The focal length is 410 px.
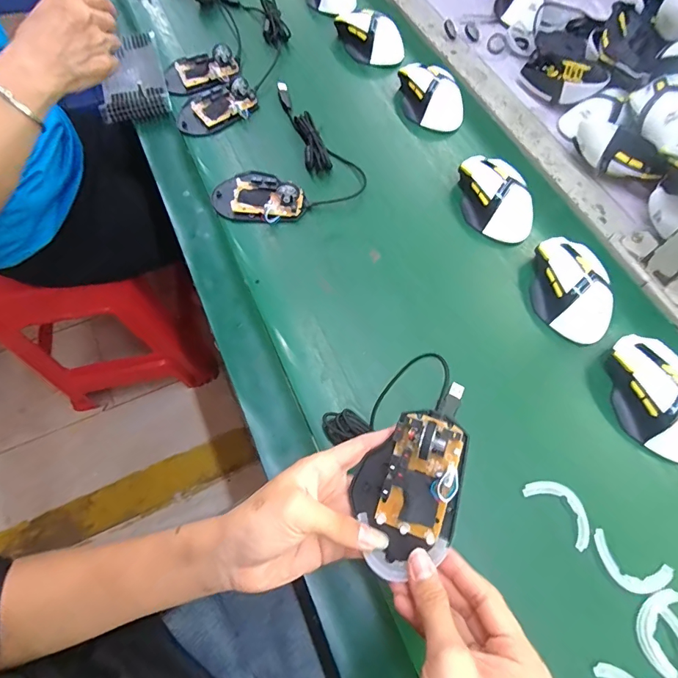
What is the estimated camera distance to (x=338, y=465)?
0.993 feet

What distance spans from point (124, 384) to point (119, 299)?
1.150 feet

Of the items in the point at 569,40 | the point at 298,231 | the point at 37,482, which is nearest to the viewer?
the point at 298,231

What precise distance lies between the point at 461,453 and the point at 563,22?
2.365ft

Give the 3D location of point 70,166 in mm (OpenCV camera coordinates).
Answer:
(-425, -274, 648)

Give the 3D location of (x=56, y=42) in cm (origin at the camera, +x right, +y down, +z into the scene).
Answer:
(-27.5, -28.8, 39.8)

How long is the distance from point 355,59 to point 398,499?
0.60m

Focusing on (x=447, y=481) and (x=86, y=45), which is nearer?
(x=447, y=481)

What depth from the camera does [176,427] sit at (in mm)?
1083

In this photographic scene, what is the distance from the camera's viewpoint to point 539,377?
470mm

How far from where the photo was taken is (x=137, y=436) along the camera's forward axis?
1071 millimetres

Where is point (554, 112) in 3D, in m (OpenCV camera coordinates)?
(0.298, -0.314, 0.567)

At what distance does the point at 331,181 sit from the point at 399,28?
0.960 feet

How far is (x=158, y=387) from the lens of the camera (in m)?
1.11

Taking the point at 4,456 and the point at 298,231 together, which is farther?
the point at 4,456

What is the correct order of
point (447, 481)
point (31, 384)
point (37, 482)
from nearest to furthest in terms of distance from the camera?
point (447, 481) → point (37, 482) → point (31, 384)

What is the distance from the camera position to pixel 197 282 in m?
0.44

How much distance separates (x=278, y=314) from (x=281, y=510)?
0.21 m

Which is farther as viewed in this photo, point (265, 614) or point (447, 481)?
point (265, 614)

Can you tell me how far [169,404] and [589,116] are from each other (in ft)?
3.50

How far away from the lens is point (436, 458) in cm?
28.7

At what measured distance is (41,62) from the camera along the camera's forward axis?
0.40 metres

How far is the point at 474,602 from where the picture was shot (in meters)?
0.26
